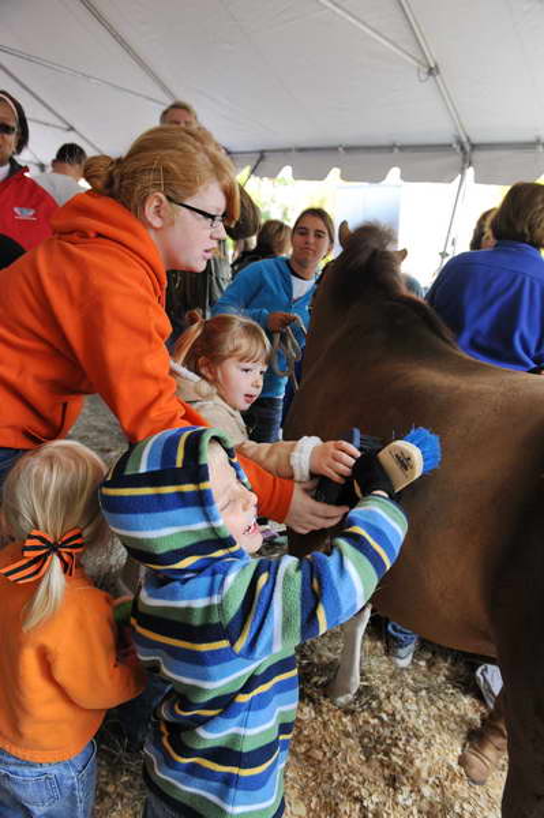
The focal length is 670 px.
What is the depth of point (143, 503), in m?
1.022
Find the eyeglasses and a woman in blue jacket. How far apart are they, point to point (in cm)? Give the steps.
Eyeglasses: pixel (203, 213), depth ≈ 136.4 cm
Woman in blue jacket: pixel (281, 306), depth ≈ 270.0 cm
Difference in the image plane ≈ 17.7 cm
Depth difference = 270.0 − 136.4 = 133.6 cm
Total distance = √(difference in the image plane² + depth difference²) = √(17.7² + 133.6²) = 134.8 cm
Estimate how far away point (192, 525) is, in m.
1.021
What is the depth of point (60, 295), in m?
1.252
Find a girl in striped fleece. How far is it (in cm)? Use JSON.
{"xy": [229, 615], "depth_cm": 101.1}
